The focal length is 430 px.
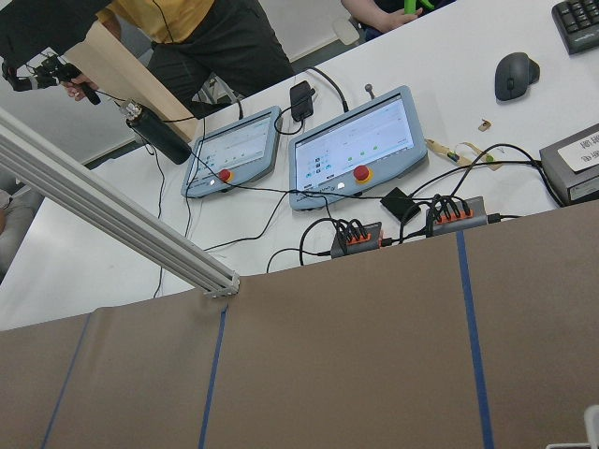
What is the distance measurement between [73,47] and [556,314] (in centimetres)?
118.5

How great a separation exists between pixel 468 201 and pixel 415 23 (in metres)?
0.565

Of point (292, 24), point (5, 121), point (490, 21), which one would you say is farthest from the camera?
point (292, 24)

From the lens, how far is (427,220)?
653 millimetres

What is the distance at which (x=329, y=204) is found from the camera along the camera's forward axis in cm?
87.7

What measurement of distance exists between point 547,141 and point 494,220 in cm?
17.3

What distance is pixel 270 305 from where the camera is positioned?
0.691 meters

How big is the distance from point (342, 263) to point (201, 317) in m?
0.277

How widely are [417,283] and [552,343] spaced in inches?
6.67

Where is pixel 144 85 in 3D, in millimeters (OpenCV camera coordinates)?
(-438, -387, 1215)

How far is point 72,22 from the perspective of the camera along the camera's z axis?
1042 mm

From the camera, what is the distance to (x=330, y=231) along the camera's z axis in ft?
2.770

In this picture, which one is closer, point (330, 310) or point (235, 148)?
point (330, 310)

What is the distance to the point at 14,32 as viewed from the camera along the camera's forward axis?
1.070 metres

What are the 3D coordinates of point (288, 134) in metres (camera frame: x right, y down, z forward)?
(-0.029, -0.219, 1.065)

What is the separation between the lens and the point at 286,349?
24.94 inches

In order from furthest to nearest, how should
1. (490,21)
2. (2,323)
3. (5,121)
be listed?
(2,323)
(490,21)
(5,121)

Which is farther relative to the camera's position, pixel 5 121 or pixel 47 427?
pixel 47 427

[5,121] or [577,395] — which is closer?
[577,395]

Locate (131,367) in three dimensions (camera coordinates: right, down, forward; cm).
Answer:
(-30.9, 26.3, 79.0)

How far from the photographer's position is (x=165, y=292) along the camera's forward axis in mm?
1025

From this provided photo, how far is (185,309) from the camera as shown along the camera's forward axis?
2.597 ft

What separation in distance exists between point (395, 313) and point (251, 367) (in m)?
0.235
